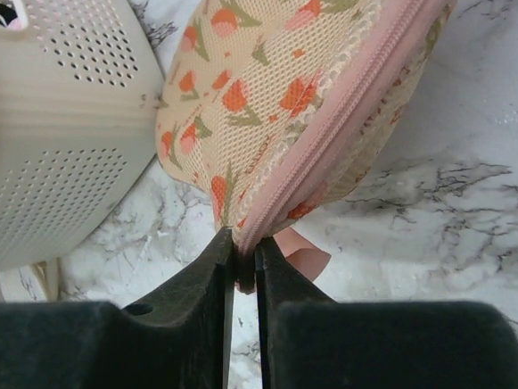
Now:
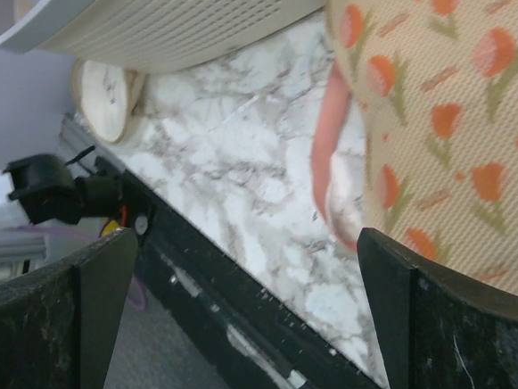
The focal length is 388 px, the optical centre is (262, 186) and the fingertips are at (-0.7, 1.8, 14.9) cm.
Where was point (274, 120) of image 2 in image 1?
[171, 251]
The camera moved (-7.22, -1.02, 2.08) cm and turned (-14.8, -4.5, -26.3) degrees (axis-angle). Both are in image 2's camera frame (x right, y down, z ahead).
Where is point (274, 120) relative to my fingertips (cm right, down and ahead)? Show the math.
Same point in image 1: (171, 251)
Lens distortion: small
Without the rotation = (171, 251) rotated by (14.8, 4.5, 26.3) degrees = (205, 114)
Shift in x = 205 - 274 = -69 px
Pixels from centre = 205 - 262 = -57 px
Depth = (focal length * move right - pixels from centre * move ahead) / shift = (388 * (-7.22) - (-57) * 2.08) / (-69) = (-2801.36 - (-118.56)) / (-69) = -2682.8 / (-69) = 38.9 cm
Right of the camera = (x - centre x) * depth / focal length = (274 - 262) * 38.9 / 388 = 1.2 cm
Down from the camera = (y - centre y) * depth / focal length = (120 - 186) * 38.9 / 388 = -6.6 cm
Offset = (right, down, depth) - fingertips = (1.2, -6.6, 38.9) - (-0.7, 1.8, 14.9) = (1.9, -8.4, 24.0) cm
Is that point where the fingertips would close? no
